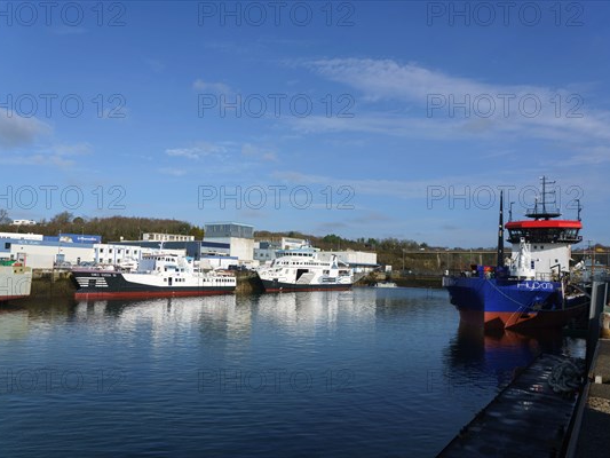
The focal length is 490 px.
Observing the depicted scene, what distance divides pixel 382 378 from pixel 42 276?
189 feet

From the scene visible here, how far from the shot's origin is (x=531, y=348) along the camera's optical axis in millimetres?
29525

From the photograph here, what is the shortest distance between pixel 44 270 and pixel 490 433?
6891cm

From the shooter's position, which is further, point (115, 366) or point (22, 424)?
point (115, 366)

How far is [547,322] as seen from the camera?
34.4 meters

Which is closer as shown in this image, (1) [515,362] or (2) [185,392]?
(2) [185,392]

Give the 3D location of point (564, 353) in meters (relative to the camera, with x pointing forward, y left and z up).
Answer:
(28.56, -15.30, -7.32)

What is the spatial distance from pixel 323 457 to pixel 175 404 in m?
6.83

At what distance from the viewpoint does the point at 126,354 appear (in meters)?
26.7

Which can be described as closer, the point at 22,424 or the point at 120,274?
the point at 22,424

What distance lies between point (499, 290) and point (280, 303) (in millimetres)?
34426

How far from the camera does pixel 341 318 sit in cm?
4793

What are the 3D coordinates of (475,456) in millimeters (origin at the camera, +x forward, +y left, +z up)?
(11223, -3939, -5250)

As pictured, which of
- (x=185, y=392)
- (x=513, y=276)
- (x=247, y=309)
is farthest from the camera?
(x=247, y=309)

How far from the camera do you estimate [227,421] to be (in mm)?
15917

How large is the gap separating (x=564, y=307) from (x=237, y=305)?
36767 mm

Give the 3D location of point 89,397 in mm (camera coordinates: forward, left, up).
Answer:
(18319, 8041, -6316)

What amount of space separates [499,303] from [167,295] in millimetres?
47084

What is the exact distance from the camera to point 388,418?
1627cm

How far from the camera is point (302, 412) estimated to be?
55.5 feet

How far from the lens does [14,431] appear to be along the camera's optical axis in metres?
14.9

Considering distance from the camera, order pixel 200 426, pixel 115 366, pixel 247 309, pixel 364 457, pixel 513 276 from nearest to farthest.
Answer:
pixel 364 457 < pixel 200 426 < pixel 115 366 < pixel 513 276 < pixel 247 309

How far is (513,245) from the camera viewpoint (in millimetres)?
42247
